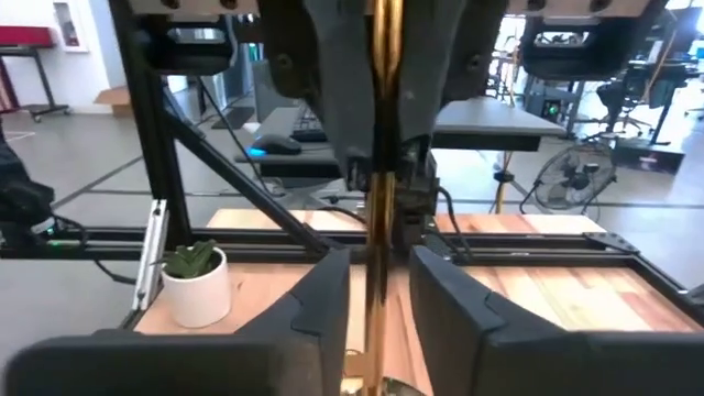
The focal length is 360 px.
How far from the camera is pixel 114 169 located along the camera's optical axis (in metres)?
3.184

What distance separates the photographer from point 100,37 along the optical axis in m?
4.547

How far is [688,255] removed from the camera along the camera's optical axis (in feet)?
7.040

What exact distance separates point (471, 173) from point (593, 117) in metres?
2.017

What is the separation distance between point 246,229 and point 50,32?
18.245 ft

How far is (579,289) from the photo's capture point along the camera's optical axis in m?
0.519

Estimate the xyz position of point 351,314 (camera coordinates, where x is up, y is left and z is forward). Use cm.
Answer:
(-14.8, -0.3, 46.4)

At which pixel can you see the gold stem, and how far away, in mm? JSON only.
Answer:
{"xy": [380, 209], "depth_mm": 95}

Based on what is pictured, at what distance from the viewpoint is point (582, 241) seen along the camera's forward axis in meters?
0.615

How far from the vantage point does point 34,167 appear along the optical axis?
10.437ft

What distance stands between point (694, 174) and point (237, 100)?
5426mm

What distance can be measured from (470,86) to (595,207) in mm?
3236

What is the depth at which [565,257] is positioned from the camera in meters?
0.570

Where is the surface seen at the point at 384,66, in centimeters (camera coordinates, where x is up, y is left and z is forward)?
(3.2, -0.9, 8.7)

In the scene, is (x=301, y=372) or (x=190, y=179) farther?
(x=190, y=179)

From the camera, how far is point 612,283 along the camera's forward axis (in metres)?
0.534

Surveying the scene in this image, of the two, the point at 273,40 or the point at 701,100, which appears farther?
the point at 701,100

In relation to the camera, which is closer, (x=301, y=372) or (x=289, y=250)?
(x=301, y=372)
